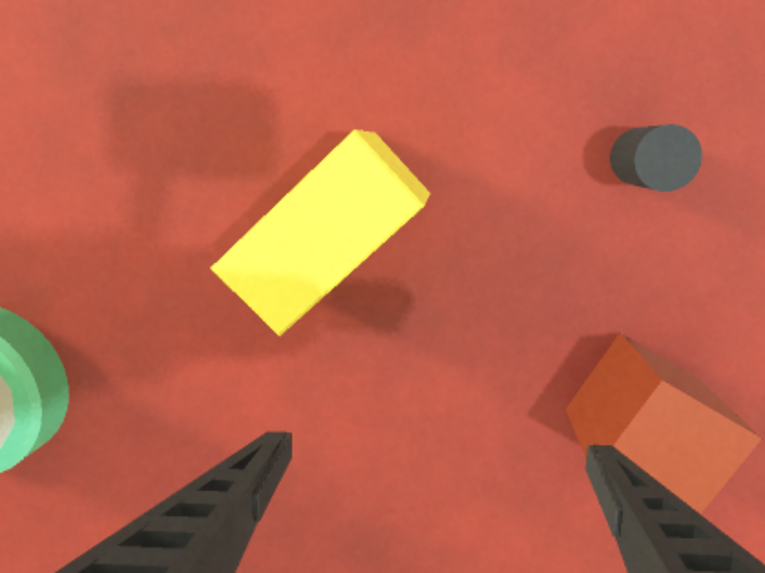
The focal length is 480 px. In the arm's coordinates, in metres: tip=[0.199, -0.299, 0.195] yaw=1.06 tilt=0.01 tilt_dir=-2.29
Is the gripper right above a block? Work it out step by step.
Block: at (322, 230)
Where the gripper would land: (447, 288)
Error right in the picture ≈ -0.049 m
Error up in the picture ≈ 0.037 m
Picture right, in the arm's axes = (cos(yaw), sin(yaw)) = (cos(1.06), sin(1.06)) = (0.489, 0.872)
Picture up, in the arm's axes = (-sin(yaw), cos(yaw)) = (-0.872, 0.489)
Move = error right × picture right + error up × picture up = -0.049 × (0.489, 0.872) + 0.037 × (-0.872, 0.489) = (-0.056, -0.025) m
New position = tip + move = (0.199, -0.299) + (-0.056, -0.025) = (0.143, -0.324) m
Length of the move = √((-0.056)² + (-0.025)²) = 0.061 m
Lined up (within 0.02 m)? 0.061 ≥ 0.02, so no
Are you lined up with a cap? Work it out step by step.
Cap: at (656, 157)
Where the gripper would land: (447, 288)
Error right in the picture ≈ 0.083 m
Error up in the picture ≈ 0.068 m
Picture right, in the arm's axes = (cos(yaw), sin(yaw)) = (cos(1.06), sin(1.06)) = (0.489, 0.872)
Picture up, in the arm's axes = (-sin(yaw), cos(yaw)) = (-0.872, 0.489)
Move = error right × picture right + error up × picture up = 0.083 × (0.489, 0.872) + 0.068 × (-0.872, 0.489) = (-0.019, 0.106) m
New position = tip + move = (0.199, -0.299) + (-0.019, 0.106) = (0.180, -0.193) m
Length of the move = √((-0.019)² + 0.106²) = 0.108 m
Lined up (within 0.02 m)? 0.108 ≥ 0.02, so no
